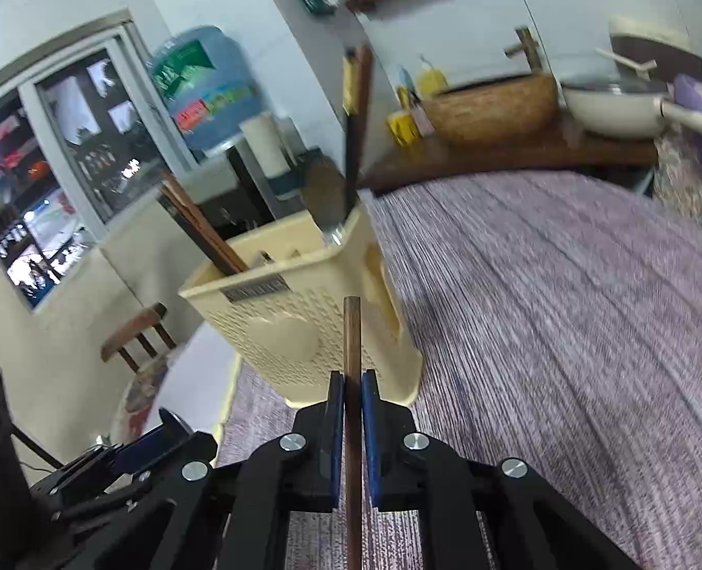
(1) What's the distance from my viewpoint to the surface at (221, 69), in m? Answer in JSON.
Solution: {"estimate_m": 0.697}
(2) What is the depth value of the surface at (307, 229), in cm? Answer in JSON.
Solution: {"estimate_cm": 23.4}
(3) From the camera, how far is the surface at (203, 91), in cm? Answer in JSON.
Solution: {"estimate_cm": 69.3}
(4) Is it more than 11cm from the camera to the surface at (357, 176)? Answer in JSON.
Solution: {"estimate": true}
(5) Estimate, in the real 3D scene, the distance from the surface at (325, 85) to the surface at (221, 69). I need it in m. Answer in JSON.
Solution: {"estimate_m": 0.305}
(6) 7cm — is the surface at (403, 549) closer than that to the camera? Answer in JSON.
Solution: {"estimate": false}
